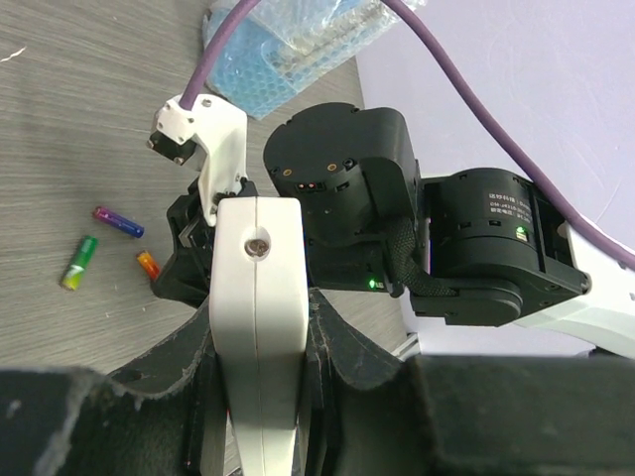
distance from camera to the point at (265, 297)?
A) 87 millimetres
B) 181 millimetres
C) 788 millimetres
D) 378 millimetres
A

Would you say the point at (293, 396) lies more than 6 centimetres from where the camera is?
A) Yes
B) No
A

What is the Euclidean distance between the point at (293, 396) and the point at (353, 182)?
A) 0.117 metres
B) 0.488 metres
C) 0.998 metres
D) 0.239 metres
A

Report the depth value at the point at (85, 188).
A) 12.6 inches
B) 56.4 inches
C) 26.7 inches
A

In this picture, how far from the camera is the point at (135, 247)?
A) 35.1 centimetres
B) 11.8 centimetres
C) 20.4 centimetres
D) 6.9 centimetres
A

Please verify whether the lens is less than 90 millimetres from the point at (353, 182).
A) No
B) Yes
A

